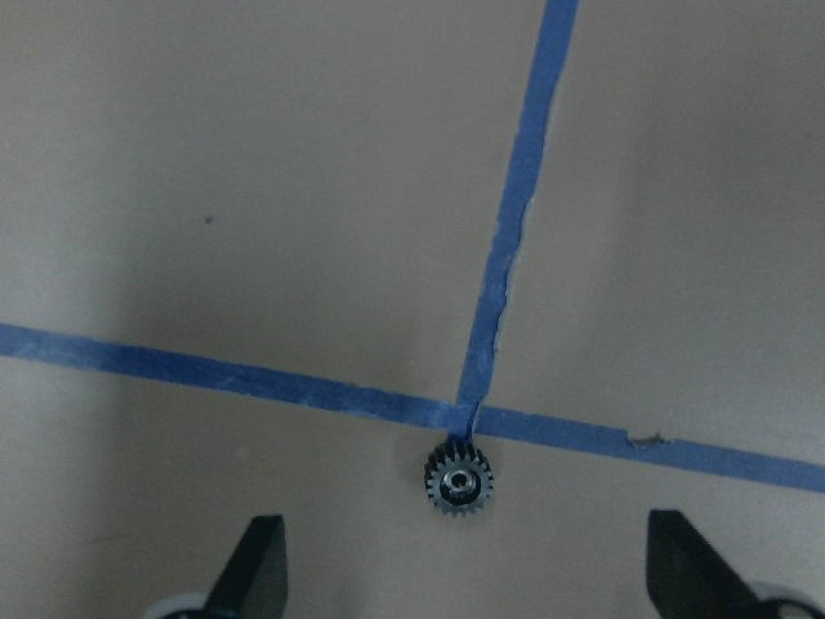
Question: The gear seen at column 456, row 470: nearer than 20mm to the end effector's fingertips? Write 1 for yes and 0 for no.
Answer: 0

